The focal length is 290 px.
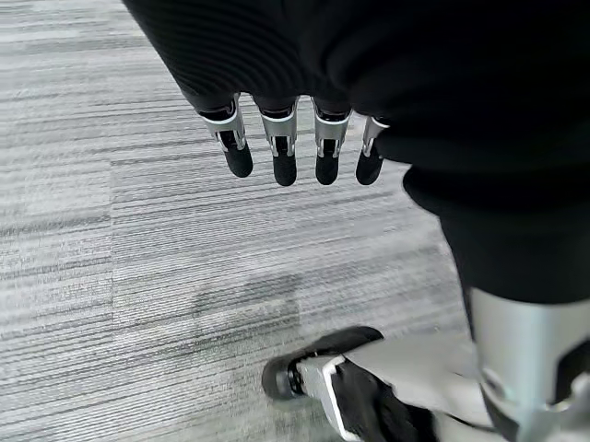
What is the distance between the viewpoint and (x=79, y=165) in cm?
48.3

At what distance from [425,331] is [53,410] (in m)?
0.532

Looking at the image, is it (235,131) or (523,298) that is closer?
(523,298)

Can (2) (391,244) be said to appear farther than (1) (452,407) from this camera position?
Yes

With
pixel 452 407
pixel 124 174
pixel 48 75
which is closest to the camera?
pixel 452 407

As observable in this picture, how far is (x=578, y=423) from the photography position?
0.313 feet

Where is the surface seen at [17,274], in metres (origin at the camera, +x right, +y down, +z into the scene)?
(-0.412, 0.054, 0.417)

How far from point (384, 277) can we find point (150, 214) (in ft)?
1.317

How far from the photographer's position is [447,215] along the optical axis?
0.225ft

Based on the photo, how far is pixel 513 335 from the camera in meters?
0.081

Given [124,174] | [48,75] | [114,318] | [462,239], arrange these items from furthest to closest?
1. [48,75]
2. [124,174]
3. [114,318]
4. [462,239]

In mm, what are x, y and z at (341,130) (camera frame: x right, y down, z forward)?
(22, -59, 157)

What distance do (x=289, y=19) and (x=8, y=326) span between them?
21.54 inches

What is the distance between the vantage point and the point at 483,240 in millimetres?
66

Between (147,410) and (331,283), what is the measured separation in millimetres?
309

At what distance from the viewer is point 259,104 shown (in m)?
0.126

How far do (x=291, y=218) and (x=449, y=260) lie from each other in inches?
11.36

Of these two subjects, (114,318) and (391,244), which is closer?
(114,318)

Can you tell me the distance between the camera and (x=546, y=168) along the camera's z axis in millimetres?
51

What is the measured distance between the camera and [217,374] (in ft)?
1.339

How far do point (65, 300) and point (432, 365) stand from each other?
0.483m

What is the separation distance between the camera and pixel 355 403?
0.191m

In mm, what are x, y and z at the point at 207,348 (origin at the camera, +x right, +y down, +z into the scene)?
(-135, 161, 418)
